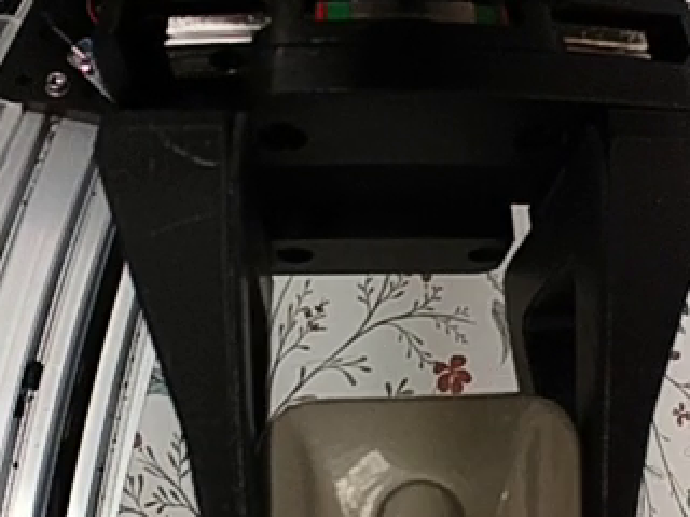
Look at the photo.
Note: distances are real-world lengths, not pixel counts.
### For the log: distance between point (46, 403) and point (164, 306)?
0.22 meters

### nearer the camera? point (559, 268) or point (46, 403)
point (559, 268)

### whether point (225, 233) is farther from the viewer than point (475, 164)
no

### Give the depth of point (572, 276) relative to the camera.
0.12 meters

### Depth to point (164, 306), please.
0.10 meters

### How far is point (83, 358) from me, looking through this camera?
0.30 meters

